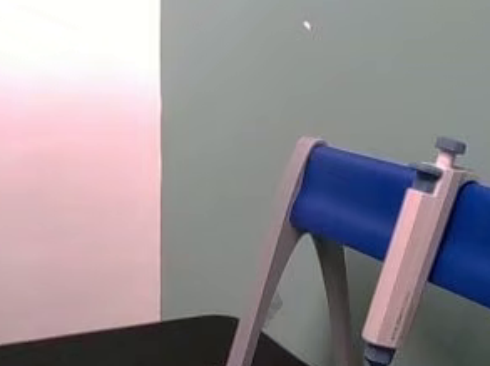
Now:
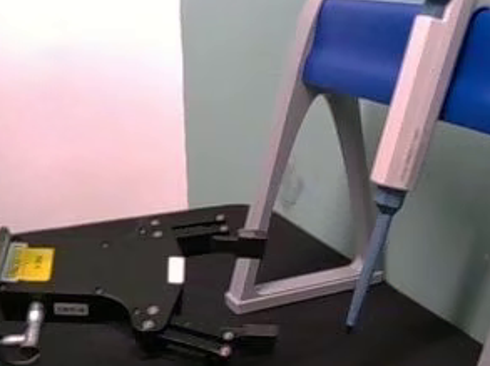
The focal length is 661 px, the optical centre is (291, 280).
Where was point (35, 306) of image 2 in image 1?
out of view
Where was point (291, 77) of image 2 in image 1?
[279, 218]
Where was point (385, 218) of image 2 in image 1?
out of view
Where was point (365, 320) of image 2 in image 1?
out of view
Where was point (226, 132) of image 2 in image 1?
[203, 241]
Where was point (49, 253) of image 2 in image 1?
out of view
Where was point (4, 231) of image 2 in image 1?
out of view
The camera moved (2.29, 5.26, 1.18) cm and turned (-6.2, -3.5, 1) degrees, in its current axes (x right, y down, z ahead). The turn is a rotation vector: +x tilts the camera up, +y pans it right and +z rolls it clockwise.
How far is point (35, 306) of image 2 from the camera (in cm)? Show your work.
In image 1: out of view, so can't triangulate
Estimated depth ≈ 34.9 cm
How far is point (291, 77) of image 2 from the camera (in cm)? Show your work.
In image 1: (279, 218)
Lens distortion: small
Without the rotation = (279, 218) rotated by (6.2, 3.5, -1) degrees = (318, 145)
Disparity in y = 145 - 77 = 68 px
Pixels from centre = 145 - 280 = -135 px
Depth = (focal length · move down - pixels from centre · move ahead) / disparity = (661 · 5.26 - (-135) · 1.18) / 68 = (3476.86 - (-159.3)) / 68 = 3636.16 / 68 = 53.5 cm
